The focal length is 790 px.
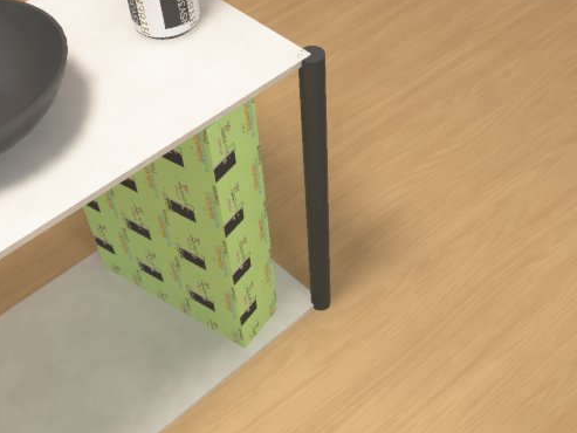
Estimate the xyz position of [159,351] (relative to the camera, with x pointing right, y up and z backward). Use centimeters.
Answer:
(-13.0, -13.6, -79.3)

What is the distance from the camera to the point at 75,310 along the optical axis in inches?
32.73

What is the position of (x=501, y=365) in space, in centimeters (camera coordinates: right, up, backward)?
(20.6, -14.5, -76.9)

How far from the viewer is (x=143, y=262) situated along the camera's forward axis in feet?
2.614

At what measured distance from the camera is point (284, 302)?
82.4 centimetres

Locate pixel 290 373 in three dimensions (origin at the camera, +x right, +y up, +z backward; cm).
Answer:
(0.2, -15.4, -77.5)

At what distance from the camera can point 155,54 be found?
1.965ft

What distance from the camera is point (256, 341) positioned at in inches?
31.30

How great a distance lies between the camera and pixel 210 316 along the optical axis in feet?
2.584

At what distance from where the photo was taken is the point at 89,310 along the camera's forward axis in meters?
0.830

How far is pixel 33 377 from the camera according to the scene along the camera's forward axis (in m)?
0.780

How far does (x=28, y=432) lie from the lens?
0.741 m
